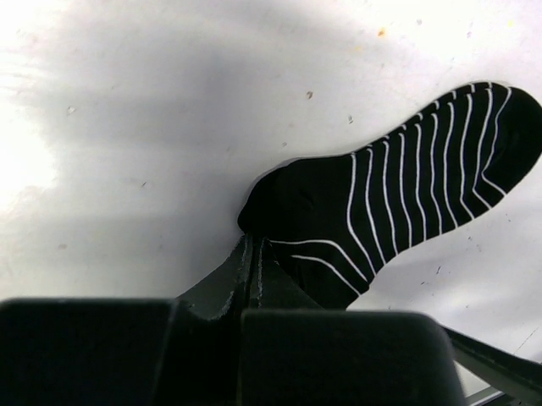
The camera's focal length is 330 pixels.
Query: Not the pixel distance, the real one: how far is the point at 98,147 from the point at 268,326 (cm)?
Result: 10.4 cm.
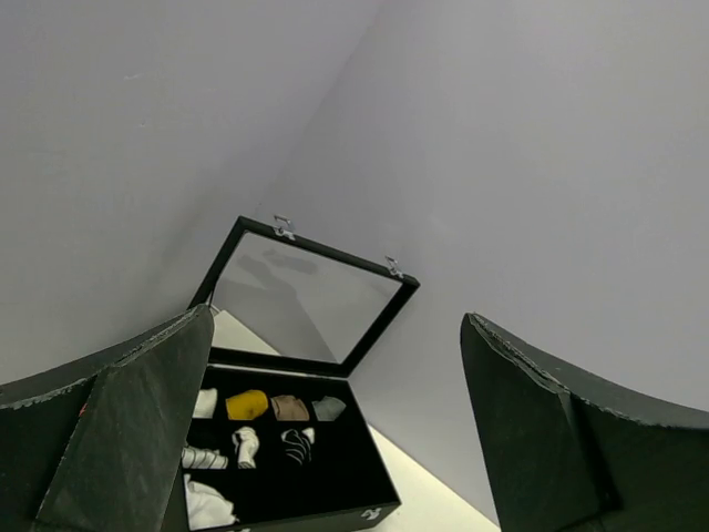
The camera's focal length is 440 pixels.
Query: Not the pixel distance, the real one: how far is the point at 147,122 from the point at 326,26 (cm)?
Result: 29.6 cm.
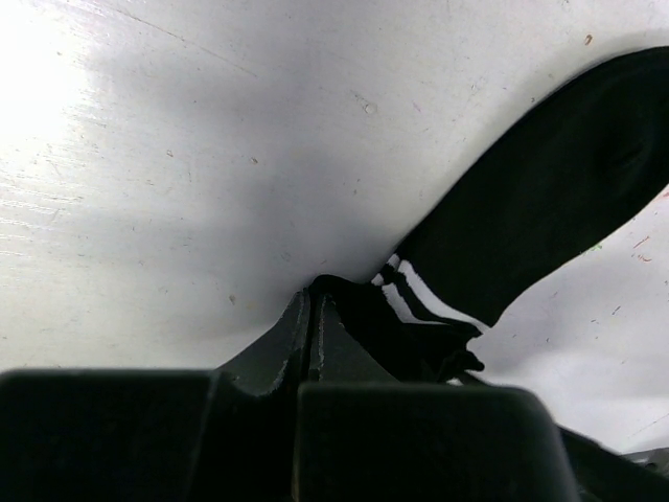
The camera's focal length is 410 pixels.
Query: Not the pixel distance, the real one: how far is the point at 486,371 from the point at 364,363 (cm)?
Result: 17.2 cm.
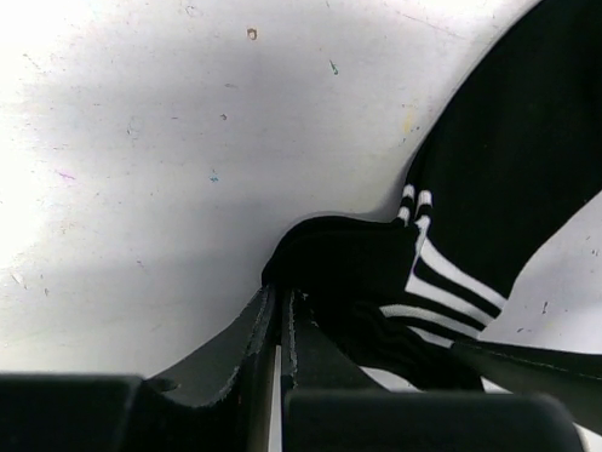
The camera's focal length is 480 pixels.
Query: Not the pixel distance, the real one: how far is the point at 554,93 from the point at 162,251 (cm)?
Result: 14.6 cm.
